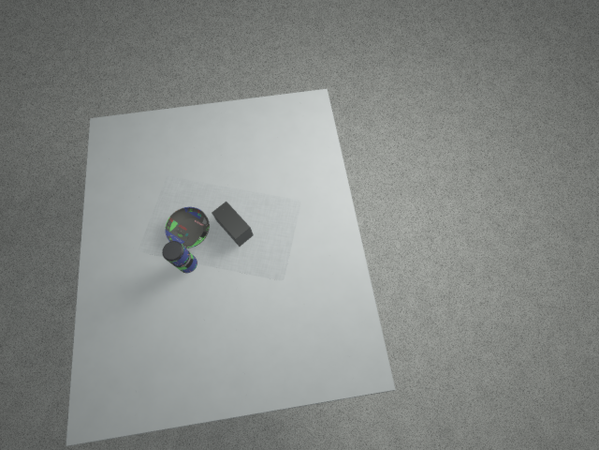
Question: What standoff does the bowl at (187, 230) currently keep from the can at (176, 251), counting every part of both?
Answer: ~0.012 metres.

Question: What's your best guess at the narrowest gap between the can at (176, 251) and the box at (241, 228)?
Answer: ~0.112 metres.

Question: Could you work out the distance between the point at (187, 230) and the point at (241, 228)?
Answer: ~0.181 metres.

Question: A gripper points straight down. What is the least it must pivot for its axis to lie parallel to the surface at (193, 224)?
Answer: ~89 deg.

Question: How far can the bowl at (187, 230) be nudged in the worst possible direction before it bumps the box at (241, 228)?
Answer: ~0.018 metres.

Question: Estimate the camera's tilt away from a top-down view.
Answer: ~21 deg.

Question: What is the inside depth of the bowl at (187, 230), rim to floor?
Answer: ~0.029 metres.

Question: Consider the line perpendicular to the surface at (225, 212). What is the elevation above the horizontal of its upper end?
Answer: ~90 deg.

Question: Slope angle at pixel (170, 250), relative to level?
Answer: ~0 deg.

